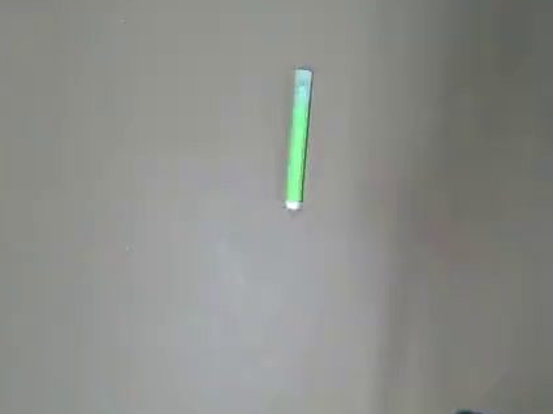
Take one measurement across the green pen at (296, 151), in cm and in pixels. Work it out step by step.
Physical size ≈ 13.6 cm
Opposite edges: (292, 210), (304, 70)
Size in the image = √((304 − 292)² + (210 − 70)²) = 141 px
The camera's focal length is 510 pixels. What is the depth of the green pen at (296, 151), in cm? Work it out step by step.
Distance = focal length × physical size ÷ size in the image = 510 × 13.6 ÷ 141 = 49.2 cm
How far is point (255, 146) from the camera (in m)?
0.505
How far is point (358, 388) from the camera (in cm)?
55.3
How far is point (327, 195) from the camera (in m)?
0.512
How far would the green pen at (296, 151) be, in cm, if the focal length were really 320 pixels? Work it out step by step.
Distance = focal length × physical size ÷ size in the image = 320 × 13.6 ÷ 141 = 30.9 cm
